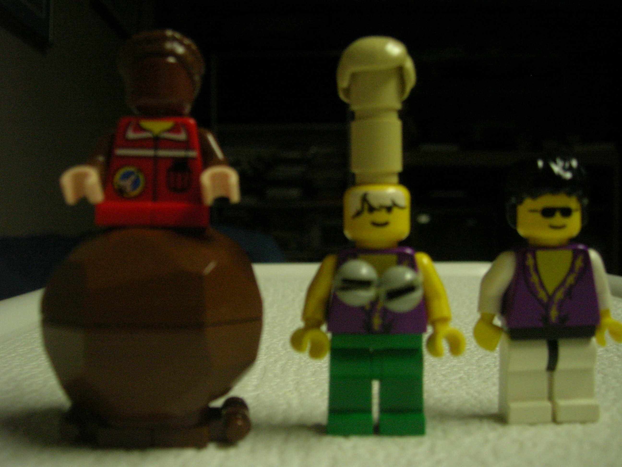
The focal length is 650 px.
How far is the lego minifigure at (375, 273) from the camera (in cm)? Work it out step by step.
Endpoints: (350, 44), (423, 434)
Actual size ≈ 6.1 cm
Apparent size = √((423 - 350)² + (434 - 44)²) = 397 px
Distance = focal length × actual size / apparent size = 650 × 6.1 / 397 = 10.0 cm
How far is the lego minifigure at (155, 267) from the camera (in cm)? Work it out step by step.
Endpoints: (152, 31), (152, 446)
Actual size ≈ 6.4 cm
Apparent size = 446 - 31 = 415 px
Distance = focal length × actual size / apparent size = 650 × 6.4 / 415 = 10.0 cm
